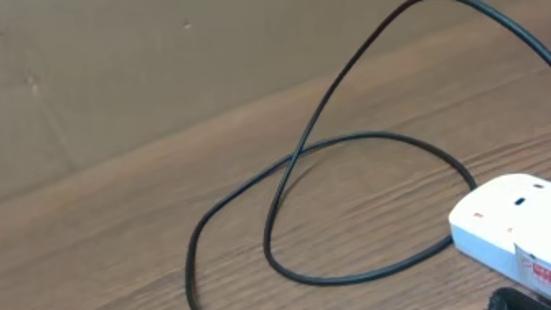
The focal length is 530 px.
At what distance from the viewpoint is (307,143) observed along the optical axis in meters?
0.518

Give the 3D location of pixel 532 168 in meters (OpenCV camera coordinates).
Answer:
(0.180, 0.008, 0.392)

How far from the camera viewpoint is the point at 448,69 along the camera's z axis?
0.551 meters

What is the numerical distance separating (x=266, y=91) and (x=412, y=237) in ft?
1.035

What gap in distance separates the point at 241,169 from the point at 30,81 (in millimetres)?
277

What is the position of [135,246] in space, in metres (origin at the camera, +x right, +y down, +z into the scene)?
(-0.124, 0.081, 0.465)

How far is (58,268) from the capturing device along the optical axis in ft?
1.568

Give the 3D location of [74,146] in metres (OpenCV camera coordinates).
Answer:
(-0.244, -0.010, 0.628)

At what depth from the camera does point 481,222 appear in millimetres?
327

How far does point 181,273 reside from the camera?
0.416 meters

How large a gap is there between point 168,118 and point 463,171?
1.167 feet

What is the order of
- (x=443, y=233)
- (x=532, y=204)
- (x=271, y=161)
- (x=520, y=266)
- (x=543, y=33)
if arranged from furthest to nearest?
(x=543, y=33)
(x=271, y=161)
(x=443, y=233)
(x=532, y=204)
(x=520, y=266)

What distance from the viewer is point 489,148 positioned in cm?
42.7

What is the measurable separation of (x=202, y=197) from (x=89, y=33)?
0.238 metres

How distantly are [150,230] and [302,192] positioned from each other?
0.471 feet

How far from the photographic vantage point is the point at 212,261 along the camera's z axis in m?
0.416

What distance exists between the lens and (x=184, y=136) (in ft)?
2.042

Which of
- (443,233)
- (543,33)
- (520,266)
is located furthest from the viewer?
(543,33)

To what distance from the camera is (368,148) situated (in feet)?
1.573

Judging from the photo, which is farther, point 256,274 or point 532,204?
point 256,274

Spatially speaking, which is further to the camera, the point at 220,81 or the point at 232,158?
the point at 220,81

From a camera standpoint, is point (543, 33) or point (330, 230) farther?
point (543, 33)

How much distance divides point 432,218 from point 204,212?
0.195 meters
